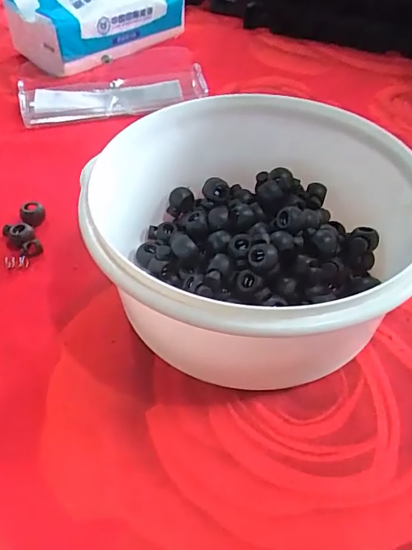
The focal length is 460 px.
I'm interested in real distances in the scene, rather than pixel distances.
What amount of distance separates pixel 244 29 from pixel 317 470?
1.586 feet

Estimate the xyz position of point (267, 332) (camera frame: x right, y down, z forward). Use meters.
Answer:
(0.022, 0.020, 0.164)

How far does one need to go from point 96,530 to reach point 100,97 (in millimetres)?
337

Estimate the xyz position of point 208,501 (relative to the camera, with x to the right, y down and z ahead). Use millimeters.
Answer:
(1, 94, 193)

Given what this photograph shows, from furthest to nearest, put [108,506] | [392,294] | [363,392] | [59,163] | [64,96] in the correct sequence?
[64,96] → [59,163] → [363,392] → [108,506] → [392,294]

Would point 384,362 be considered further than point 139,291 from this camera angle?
Yes

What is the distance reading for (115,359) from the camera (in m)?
0.239

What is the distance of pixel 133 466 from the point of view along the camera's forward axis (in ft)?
0.668

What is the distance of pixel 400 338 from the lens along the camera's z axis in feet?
0.798

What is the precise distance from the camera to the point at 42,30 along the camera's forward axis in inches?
16.62

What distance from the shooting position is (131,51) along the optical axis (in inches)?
18.26

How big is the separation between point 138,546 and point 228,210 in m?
0.172

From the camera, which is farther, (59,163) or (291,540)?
(59,163)

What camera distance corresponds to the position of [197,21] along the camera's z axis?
0.524 meters

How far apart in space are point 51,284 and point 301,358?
0.513 feet

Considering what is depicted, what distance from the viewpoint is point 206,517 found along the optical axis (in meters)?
0.189

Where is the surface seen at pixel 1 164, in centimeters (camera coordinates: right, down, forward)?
(-15.5, -8.4, 35.4)

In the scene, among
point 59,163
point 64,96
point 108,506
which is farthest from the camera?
point 64,96

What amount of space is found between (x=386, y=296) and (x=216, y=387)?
9.3 centimetres

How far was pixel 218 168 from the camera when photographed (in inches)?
11.24

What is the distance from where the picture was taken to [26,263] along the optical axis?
281mm

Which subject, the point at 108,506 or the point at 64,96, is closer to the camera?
the point at 108,506

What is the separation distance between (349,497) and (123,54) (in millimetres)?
435
